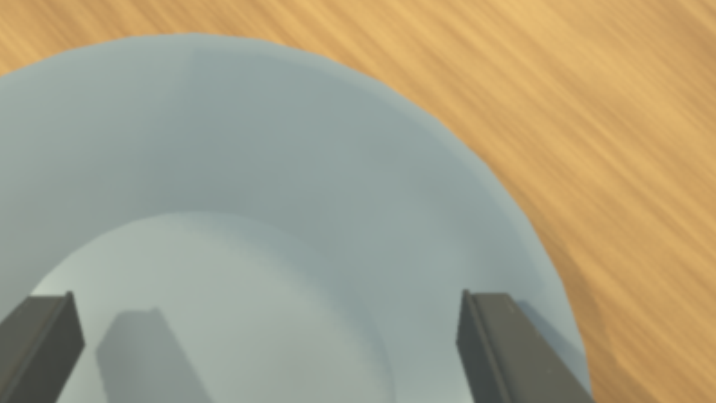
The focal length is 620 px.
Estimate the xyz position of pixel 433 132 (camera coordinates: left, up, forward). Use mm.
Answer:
(-15, 14, 130)

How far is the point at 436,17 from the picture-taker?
0.162 meters

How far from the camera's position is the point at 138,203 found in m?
0.136

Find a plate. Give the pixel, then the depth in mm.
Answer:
(203, 304), 133 mm

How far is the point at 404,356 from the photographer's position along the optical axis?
0.437 ft

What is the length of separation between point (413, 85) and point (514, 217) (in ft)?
0.154

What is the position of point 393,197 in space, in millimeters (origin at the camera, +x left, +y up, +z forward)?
(-7, 1, 134)

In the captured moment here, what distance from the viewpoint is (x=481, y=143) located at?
6.07 inches

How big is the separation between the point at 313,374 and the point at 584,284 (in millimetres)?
66

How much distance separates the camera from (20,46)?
0.149 m

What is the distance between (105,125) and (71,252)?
0.029 m

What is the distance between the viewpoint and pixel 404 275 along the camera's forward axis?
13.4 cm

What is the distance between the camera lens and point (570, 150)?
0.511 feet

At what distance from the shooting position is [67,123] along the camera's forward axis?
0.421 ft
